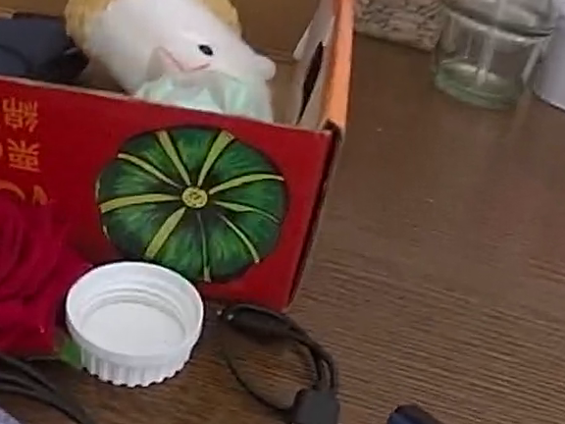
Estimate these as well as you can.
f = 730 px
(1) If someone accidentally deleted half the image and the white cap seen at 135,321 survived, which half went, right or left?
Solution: right
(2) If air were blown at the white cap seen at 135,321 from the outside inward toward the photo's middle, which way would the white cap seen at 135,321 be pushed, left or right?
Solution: right
